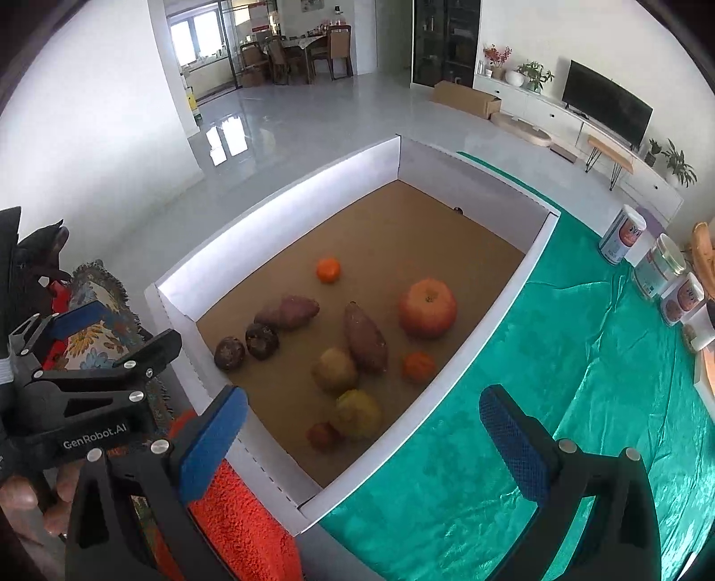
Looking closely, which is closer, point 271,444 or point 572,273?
point 271,444

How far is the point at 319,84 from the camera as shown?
2802 mm

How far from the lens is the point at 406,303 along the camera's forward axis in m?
0.305

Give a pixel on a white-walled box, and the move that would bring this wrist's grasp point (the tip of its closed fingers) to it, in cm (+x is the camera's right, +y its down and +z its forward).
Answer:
(276, 210), offset (-11.7, -16.9, 21.7)

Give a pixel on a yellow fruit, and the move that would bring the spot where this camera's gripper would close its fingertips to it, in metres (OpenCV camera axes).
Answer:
(358, 413), offset (-0.004, 0.063, 0.117)

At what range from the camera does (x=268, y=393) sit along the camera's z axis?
0.296 m

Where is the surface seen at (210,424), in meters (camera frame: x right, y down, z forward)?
(-0.050, 0.038, 0.075)

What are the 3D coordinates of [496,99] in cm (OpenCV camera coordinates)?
(125.6, -194.9, 179.1)

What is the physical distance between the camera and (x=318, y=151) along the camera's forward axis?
1.631m

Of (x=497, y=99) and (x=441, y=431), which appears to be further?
(x=497, y=99)

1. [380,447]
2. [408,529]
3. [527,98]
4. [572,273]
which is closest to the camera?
[380,447]

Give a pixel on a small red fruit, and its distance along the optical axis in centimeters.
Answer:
(323, 435), 24.8 centimeters

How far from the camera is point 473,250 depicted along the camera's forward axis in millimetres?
394

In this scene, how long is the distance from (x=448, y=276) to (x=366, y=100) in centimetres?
278.0

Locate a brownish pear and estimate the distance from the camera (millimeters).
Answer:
[335,370], 273 millimeters

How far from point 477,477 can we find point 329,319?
259 millimetres

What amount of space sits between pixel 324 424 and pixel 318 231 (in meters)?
0.294

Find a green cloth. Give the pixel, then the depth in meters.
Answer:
[580, 384], 0.279 meters

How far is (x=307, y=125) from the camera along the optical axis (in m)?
1.927

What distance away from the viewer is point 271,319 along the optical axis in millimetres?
322

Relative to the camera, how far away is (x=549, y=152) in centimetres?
168.8

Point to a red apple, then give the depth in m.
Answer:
(428, 306), 0.292 m

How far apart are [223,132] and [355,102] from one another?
137.1 centimetres
